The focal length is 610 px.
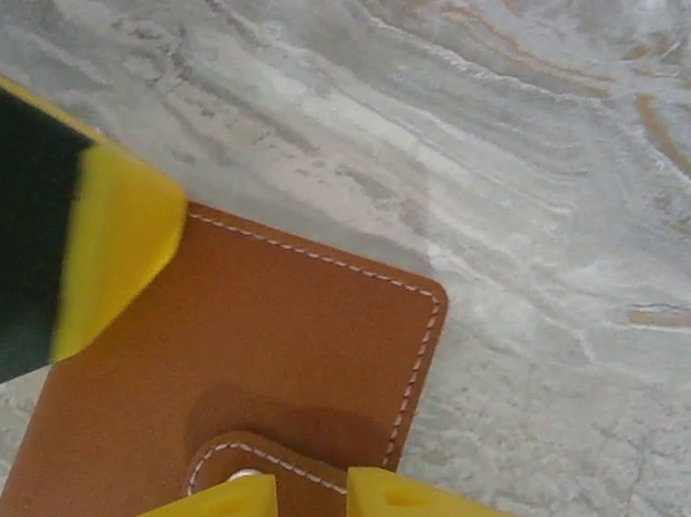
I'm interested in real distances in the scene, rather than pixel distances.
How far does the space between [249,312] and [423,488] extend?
0.058 m

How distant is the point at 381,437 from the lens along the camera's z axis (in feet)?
0.403

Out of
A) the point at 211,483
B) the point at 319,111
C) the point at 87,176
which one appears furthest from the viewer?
the point at 319,111

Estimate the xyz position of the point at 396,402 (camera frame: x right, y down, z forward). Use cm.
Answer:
(1.0, 2.9, 12.4)

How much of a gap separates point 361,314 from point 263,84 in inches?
2.44

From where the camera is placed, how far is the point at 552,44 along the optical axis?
14.5 centimetres

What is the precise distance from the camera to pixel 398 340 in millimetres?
126

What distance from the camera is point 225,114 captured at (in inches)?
5.74

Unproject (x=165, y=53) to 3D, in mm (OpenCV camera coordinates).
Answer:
(-45, -51, 149)

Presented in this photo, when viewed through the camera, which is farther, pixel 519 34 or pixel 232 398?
pixel 519 34

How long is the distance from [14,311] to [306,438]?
0.206ft

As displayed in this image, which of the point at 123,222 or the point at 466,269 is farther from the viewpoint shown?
the point at 466,269

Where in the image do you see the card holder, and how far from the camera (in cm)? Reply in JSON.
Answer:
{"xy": [274, 350], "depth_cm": 12.6}

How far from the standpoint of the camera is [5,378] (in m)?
0.087

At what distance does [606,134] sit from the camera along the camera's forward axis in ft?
0.464

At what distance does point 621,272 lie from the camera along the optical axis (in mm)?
136

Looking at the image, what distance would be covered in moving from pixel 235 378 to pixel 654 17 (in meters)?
0.126

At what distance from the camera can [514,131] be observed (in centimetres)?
14.2
